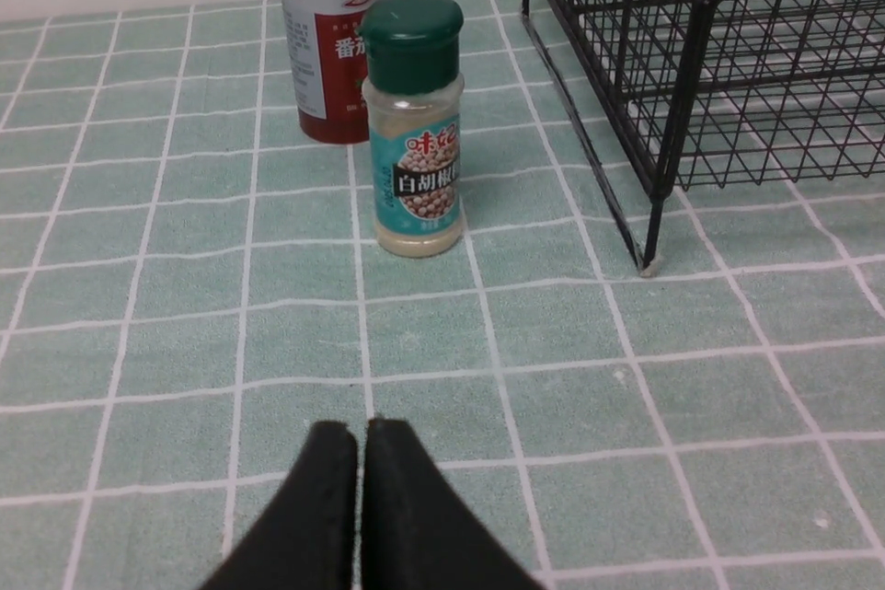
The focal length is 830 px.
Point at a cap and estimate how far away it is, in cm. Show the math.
Location: (408, 30)
Endpoints: (365, 44), (457, 44)
Apparent size = 457 - 365 = 92 px
True size ≈ 3.3 cm
Distance = focal length × true size / apparent size = 830 × 3.3 / 92 = 29.8 cm
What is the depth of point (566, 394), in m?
0.295
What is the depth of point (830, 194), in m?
0.370
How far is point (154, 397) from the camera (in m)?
0.307
